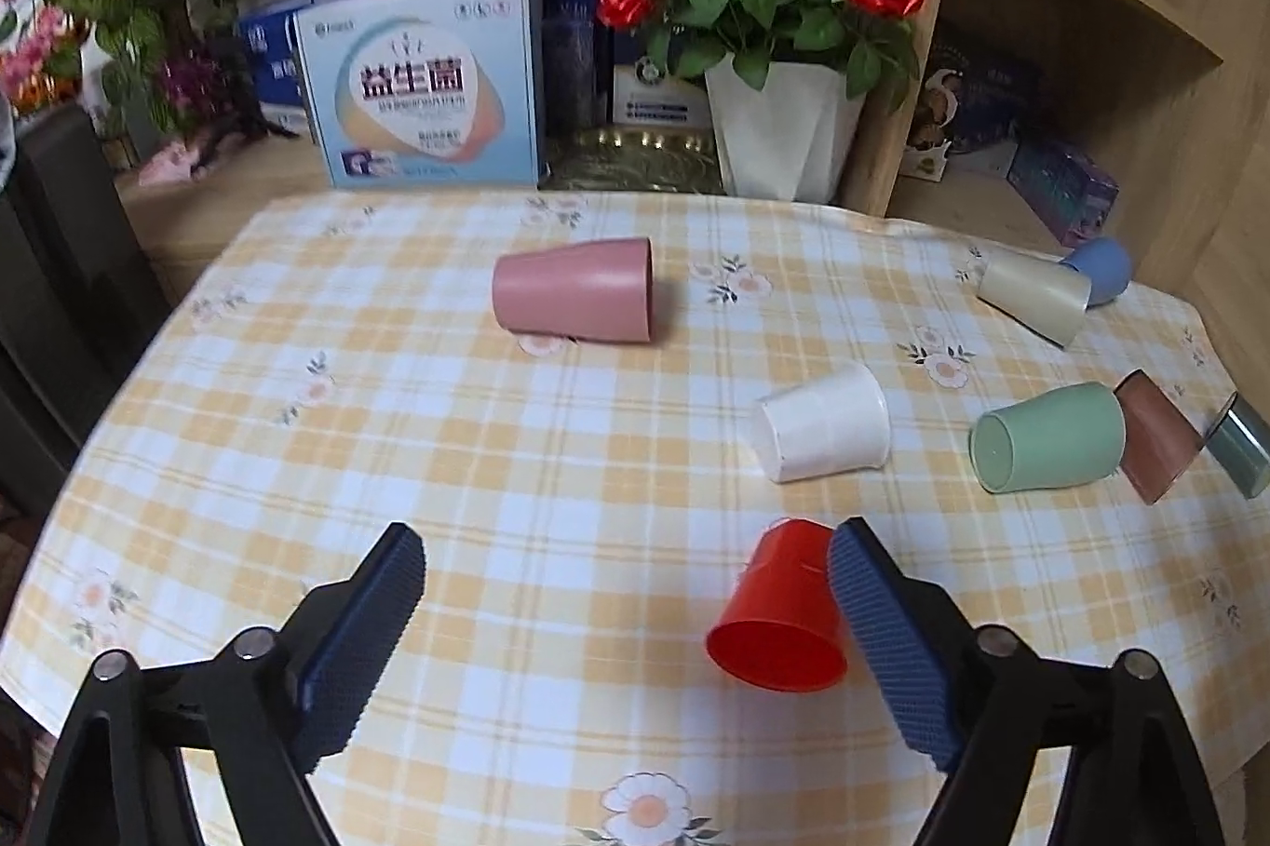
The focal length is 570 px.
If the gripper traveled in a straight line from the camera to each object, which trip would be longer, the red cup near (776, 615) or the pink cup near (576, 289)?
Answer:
The pink cup
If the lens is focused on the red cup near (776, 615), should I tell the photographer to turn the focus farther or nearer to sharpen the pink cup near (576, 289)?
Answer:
Farther
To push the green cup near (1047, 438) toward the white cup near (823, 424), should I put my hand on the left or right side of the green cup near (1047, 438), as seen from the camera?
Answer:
Right
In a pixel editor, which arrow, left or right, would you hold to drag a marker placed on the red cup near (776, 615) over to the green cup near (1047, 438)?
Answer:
Right
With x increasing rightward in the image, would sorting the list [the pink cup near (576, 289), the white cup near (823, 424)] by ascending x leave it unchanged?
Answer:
Yes
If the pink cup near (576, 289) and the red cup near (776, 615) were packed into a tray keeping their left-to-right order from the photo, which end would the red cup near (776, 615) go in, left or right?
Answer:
Right
